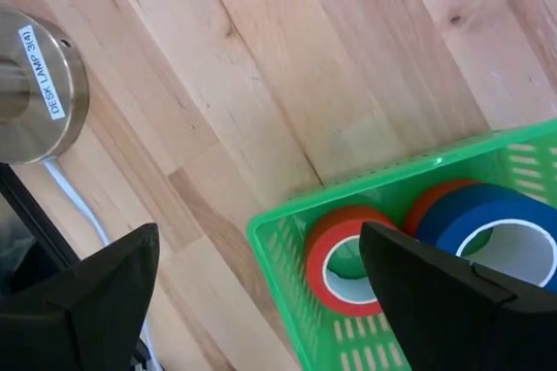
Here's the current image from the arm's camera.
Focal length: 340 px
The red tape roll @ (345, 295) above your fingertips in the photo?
No.

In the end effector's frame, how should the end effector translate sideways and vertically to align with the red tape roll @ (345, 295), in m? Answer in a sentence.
The alignment correction needed for the red tape roll @ (345, 295) in gripper coordinates is 0.051 m to the right and 0.072 m down.

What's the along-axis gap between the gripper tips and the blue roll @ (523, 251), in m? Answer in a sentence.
The approach-axis offset between the TCP and the blue roll @ (523, 251) is 0.045 m.

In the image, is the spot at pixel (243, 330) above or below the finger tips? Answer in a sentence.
In the image, the spot at pixel (243, 330) is below the finger tips.

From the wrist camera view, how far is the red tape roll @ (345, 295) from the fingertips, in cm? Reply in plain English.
Straight-line range from the fingertips to the red tape roll @ (345, 295): 10.8 cm.

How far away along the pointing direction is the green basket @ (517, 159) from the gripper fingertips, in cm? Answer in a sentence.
Counting only the direction the gripper points, the green basket @ (517, 159) is ahead of the jaw tips by 7.7 cm.

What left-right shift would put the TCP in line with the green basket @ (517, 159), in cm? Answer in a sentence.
Centering the tool tip on the green basket @ (517, 159) calls for a sideways translation of 14.0 cm to the right.

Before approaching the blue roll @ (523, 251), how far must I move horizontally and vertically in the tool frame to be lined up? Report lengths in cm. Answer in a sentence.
The in-plane displacement from the gripper axis to the blue roll @ (523, 251) amounts to 12.9 cm to the right and 3.2 cm down.

